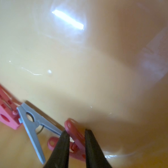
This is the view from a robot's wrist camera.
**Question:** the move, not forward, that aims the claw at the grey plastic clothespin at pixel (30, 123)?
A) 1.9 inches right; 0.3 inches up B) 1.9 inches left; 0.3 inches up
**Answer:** B

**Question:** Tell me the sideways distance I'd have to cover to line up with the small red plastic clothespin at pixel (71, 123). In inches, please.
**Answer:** 0.2 inches left

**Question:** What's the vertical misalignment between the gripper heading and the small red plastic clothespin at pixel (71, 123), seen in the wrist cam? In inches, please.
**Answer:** 0.4 inches up

